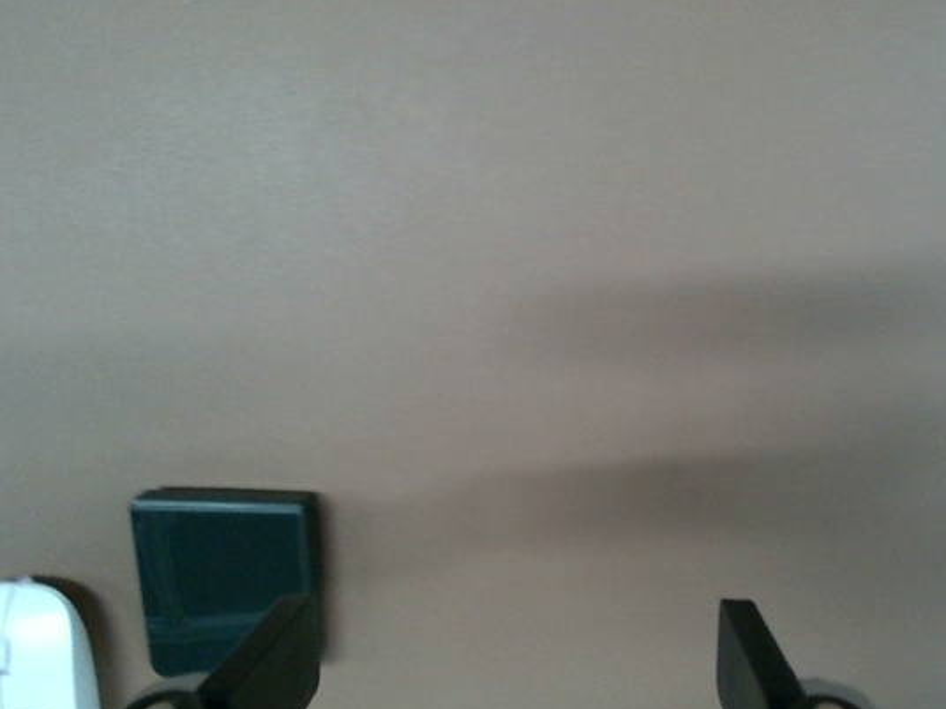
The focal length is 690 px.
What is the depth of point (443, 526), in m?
0.295
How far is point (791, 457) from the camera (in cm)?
28.6
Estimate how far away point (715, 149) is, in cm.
26.1
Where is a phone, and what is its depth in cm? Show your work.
Position in the image: (226, 574)
Endpoints: (139, 586), (318, 566)
Apparent span = √((318 - 139)² + (586 - 566)²) = 180 px
Real span ≈ 7.6 cm
Depth = focal length × real span / apparent span = 690 × 7.6 / 180 = 29.1 cm
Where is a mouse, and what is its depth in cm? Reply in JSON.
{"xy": [43, 665], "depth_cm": 28.9}
